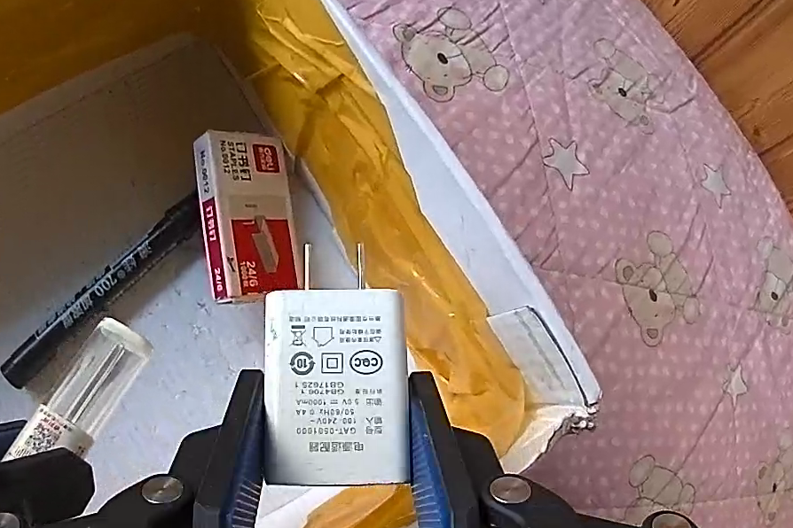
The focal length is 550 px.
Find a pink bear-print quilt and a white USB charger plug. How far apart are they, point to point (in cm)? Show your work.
Pink bear-print quilt: pixel (644, 140), depth ≈ 30.0 cm
White USB charger plug: pixel (334, 380), depth ≈ 10.9 cm
Offset across the image ≈ 21.6 cm
Depth offset = 30.0 − 10.9 = 19.1 cm
Distance = √(offset across the image² + depth offset²) = √(21.6² + 19.1²) = 28.8 cm
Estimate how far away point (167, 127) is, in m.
0.250
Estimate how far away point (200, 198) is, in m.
0.233
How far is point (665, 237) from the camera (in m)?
0.284
